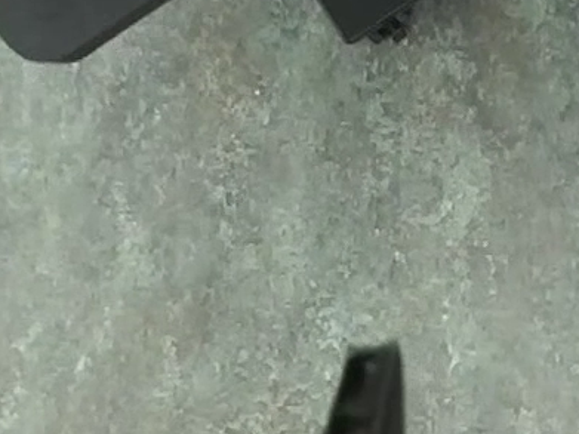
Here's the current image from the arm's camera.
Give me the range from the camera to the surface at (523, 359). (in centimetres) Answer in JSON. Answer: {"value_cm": 110.6}
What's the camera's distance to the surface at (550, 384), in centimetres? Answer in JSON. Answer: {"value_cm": 110.0}
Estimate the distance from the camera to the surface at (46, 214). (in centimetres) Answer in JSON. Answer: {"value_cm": 125.0}
